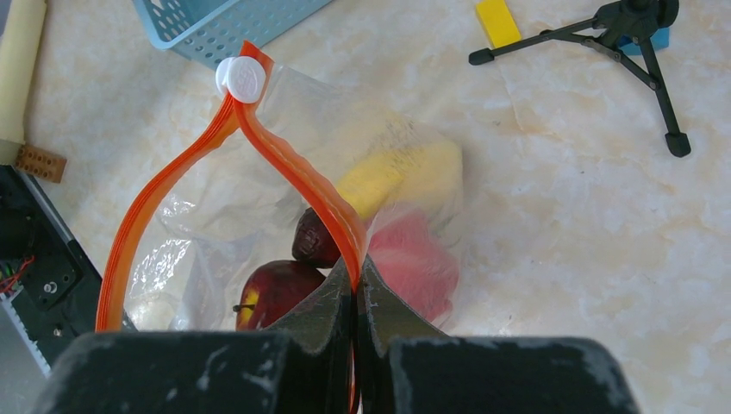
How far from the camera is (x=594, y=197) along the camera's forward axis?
0.328m

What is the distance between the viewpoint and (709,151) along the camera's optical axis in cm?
31.1

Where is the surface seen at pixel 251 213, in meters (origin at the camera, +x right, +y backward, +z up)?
(-0.117, -0.382, -0.004)

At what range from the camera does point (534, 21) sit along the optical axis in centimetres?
34.9

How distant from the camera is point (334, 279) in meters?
0.114

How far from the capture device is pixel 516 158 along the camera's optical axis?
1.132ft

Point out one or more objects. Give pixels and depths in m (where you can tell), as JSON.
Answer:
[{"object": "zip-top bag", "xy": [198, 259]}, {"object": "white slider", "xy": [241, 79], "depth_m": 0.128}, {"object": "yellow banana", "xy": [405, 172]}, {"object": "microphone tripod", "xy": [638, 43], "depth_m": 0.281}, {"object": "red apple", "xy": [276, 293]}]

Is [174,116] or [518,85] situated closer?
[518,85]

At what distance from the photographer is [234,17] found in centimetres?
34.0

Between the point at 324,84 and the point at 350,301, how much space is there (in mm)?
332

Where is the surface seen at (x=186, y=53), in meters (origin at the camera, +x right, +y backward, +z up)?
(-0.175, -0.361, 0.152)

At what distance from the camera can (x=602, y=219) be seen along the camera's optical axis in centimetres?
32.6

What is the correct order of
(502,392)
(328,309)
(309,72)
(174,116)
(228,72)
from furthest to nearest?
(174,116) → (309,72) → (228,72) → (328,309) → (502,392)

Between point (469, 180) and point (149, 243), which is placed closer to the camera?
point (469, 180)

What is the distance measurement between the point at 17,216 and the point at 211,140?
472 mm

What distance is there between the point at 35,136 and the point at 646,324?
0.713 m

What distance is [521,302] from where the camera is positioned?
337 millimetres

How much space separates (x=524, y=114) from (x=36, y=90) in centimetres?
59.8
